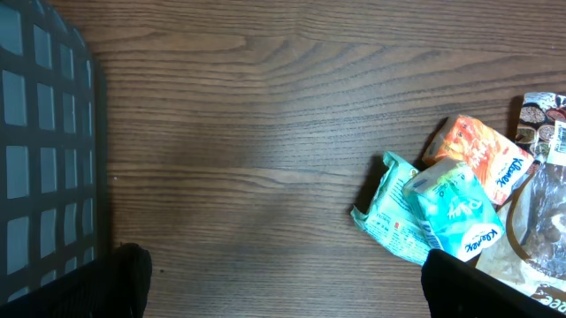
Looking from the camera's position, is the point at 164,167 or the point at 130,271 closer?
the point at 130,271

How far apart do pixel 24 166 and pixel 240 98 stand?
16.4 cm

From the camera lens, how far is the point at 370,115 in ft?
0.893

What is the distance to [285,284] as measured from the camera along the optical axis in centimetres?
26.9

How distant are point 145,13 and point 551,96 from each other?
0.379 m

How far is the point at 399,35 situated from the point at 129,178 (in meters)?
0.287

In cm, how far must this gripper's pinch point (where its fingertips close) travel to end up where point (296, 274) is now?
19.0

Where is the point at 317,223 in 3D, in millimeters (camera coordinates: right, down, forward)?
(32, 60, 270)

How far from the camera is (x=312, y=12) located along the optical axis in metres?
0.270

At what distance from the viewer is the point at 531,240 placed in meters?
0.252

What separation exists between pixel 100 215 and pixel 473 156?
32.1 cm

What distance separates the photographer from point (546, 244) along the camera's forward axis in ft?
0.812

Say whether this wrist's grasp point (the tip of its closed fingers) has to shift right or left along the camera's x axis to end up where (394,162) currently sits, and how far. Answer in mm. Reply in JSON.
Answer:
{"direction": "right", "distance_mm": 93}

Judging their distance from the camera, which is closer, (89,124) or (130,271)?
(130,271)

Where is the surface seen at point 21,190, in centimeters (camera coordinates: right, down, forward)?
(-13.2, 1.5, 14.3)

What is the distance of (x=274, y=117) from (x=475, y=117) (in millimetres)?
195

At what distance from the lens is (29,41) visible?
0.151 m

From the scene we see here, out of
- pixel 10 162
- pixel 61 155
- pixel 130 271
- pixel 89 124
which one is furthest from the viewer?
pixel 89 124

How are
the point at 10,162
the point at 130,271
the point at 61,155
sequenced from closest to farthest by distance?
the point at 130,271, the point at 10,162, the point at 61,155

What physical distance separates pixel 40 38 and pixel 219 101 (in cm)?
13.2

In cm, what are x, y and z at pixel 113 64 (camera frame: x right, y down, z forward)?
(-15.7, -8.7, 26.1)

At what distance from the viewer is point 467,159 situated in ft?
0.824

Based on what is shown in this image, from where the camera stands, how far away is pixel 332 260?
0.890ft

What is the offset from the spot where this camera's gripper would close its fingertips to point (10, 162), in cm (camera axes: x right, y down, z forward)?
(-13.1, -3.2, 4.1)

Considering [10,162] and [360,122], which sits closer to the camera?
[10,162]

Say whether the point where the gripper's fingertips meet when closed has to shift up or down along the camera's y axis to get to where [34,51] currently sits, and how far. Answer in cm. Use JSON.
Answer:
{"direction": "up", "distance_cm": 9.3}

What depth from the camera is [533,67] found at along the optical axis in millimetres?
280
